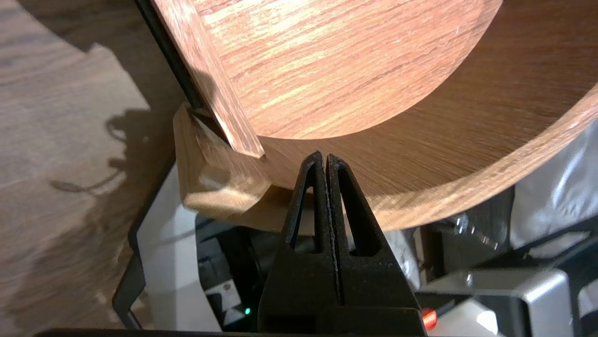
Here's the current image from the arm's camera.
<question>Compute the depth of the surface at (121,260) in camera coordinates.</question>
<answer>Maybe 70.2 cm.</answer>
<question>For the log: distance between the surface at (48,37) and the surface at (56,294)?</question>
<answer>They're about 54.7 cm apart.</answer>
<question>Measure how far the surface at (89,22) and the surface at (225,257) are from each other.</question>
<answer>I'd say 47.4 cm.</answer>
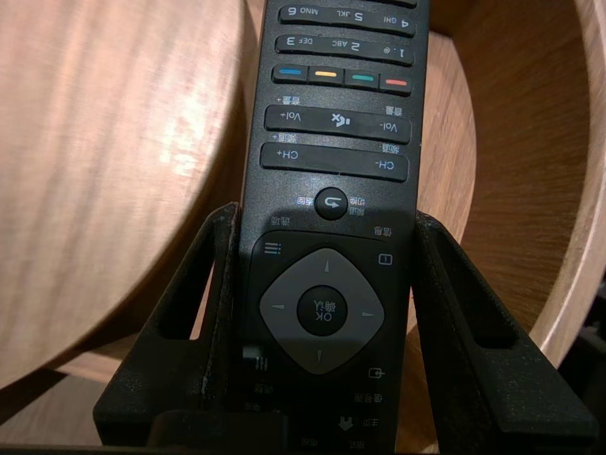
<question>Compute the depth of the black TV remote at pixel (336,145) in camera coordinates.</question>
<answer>Maybe 9.6 cm.</answer>
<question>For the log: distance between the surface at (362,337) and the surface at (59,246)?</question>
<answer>They're about 15.5 cm apart.</answer>
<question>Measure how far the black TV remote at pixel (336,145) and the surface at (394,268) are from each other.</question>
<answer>I'd say 3.1 cm.</answer>
